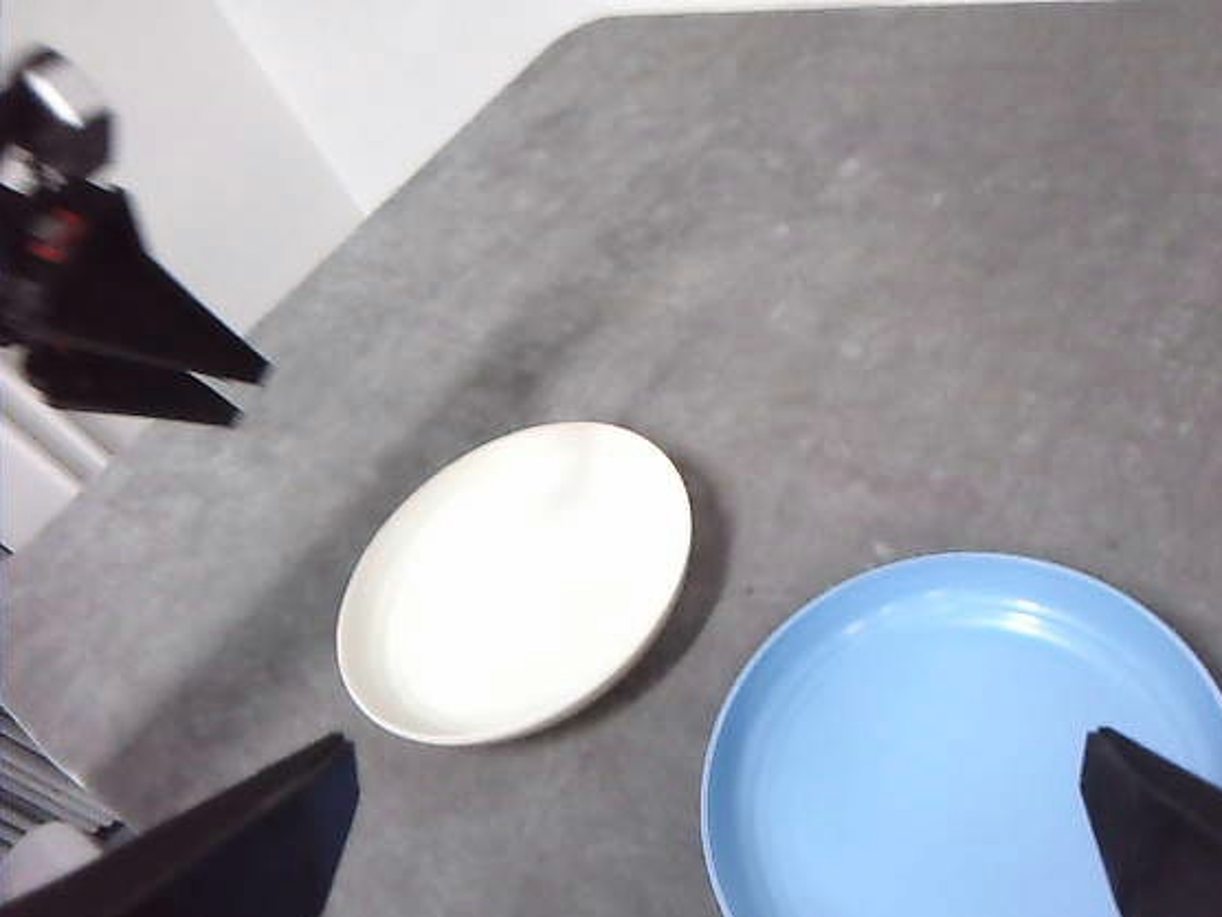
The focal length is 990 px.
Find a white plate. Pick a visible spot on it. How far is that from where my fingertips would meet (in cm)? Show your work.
Where the fingertips would meet: pixel (726, 762), depth ~ 12.3 cm
White plate: pixel (517, 583), depth ~ 53.9 cm
Ahead = object depth - fingertip depth = 53.9 - 12.3 = 41.6 cm
Right of the fingertips ~ -11.0 cm
Down from the fingertips ~ 0.3 cm
Straight-line distance = sqrt(ahead**2 + right**2 + down**2) = sqrt(41.6**2 + (-11.0)**2 + 0.3**2) = 43.0 cm
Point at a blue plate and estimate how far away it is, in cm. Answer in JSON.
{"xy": [904, 863], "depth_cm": 37.6}
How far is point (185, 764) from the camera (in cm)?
54.2
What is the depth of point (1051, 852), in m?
0.362
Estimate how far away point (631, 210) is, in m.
0.735
